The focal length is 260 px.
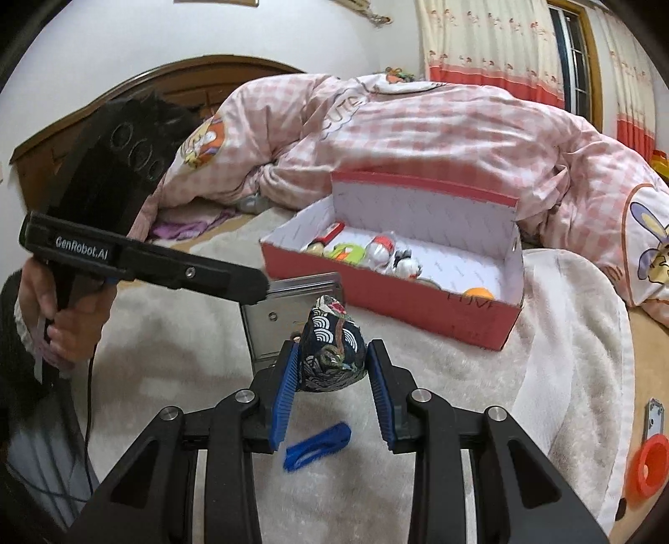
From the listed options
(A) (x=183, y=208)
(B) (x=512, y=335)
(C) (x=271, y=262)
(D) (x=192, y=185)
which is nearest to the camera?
(B) (x=512, y=335)

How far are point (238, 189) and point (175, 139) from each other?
9.22 inches

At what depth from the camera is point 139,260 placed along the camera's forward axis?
0.284 ft

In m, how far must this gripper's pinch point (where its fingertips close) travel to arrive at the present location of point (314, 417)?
0.068

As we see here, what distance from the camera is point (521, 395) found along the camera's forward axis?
14.0cm

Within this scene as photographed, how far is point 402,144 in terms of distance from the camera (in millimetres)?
321

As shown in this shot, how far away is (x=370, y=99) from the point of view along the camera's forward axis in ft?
1.266

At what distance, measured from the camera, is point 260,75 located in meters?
1.057

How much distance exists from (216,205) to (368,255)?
46.0 centimetres

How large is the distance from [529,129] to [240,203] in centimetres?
60.6

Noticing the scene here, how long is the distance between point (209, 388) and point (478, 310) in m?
0.228

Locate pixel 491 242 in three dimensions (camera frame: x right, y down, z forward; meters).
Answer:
(0.210, -0.051, 0.296)

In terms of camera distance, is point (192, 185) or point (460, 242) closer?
point (460, 242)

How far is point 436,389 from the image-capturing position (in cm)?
17.1

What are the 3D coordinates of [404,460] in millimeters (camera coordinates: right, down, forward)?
(41, 107, 122)

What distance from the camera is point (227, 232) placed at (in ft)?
1.605

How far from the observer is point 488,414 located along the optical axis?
2.49 inches

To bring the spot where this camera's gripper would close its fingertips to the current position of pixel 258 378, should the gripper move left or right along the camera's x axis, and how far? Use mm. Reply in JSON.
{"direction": "left", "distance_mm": 30}

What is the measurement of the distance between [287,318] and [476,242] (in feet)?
0.948

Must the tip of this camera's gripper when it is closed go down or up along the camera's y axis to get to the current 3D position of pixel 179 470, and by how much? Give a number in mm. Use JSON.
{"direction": "down", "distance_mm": 17}

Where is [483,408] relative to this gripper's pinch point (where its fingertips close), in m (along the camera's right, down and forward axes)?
(0.101, 0.051, 0.009)

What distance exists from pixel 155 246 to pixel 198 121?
2.243 feet

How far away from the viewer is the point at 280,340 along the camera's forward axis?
0.444 ft

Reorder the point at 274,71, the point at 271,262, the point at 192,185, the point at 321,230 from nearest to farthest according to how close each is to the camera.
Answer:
the point at 271,262 → the point at 321,230 → the point at 192,185 → the point at 274,71

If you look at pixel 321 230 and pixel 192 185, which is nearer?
pixel 321 230

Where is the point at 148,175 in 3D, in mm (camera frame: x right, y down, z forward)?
(-140, -79, 143)
